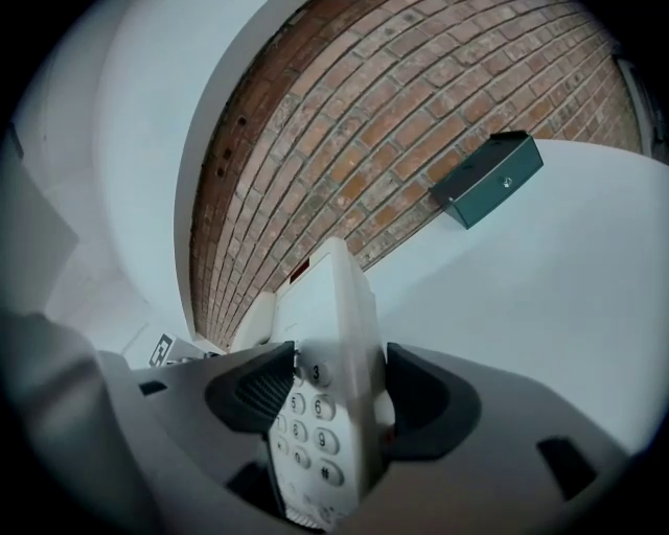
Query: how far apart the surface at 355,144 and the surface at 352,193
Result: about 12.9 cm
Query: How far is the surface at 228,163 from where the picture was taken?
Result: about 41.6 cm
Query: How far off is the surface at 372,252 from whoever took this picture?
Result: about 50.0 cm
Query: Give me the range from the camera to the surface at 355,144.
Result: about 33.9 cm
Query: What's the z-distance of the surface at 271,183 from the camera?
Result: about 43.9 cm
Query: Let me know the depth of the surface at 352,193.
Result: about 41.3 cm
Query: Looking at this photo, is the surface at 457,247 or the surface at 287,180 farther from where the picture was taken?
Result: the surface at 287,180
